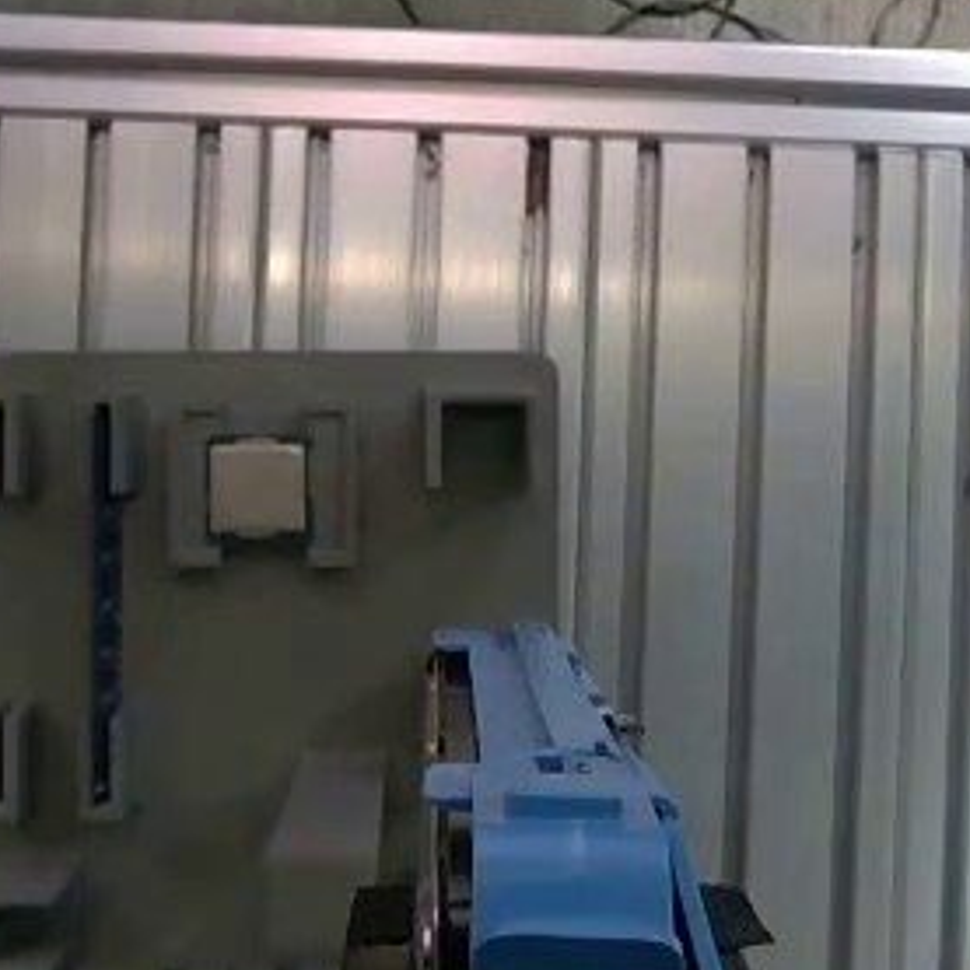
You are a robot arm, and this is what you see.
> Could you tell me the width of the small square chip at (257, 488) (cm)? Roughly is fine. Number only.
3
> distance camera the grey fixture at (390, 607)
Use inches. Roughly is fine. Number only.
19
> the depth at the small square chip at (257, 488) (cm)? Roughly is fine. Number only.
48
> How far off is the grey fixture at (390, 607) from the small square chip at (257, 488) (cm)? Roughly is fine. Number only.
6
